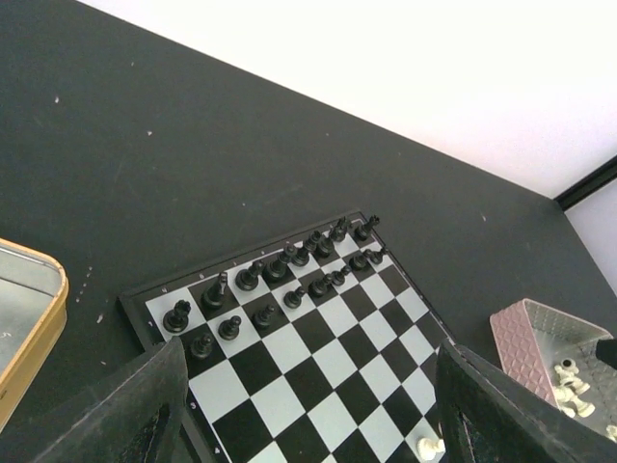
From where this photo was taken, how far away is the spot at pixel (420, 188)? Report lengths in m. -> 0.582
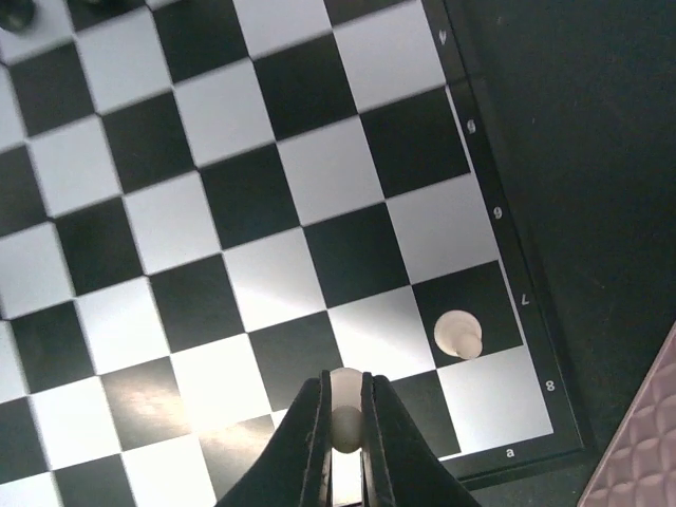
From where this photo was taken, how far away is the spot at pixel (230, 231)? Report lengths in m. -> 0.153
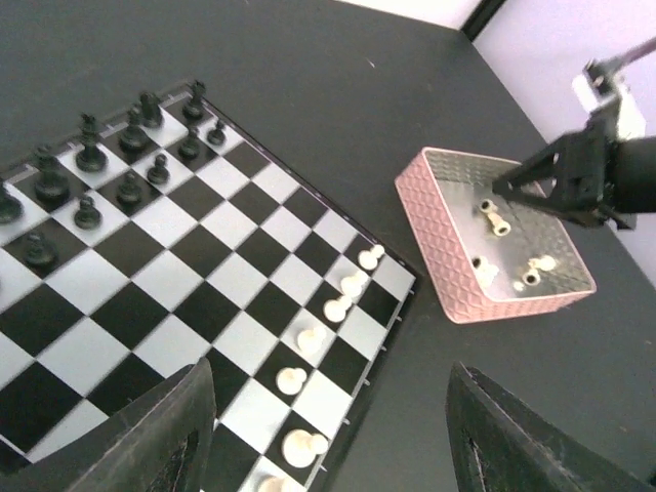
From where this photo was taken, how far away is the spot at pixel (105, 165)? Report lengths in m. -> 0.274
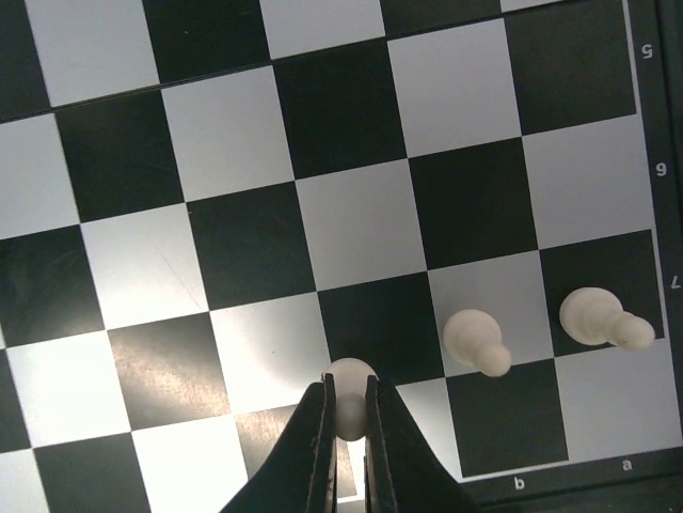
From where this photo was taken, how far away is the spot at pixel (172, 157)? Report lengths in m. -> 0.116
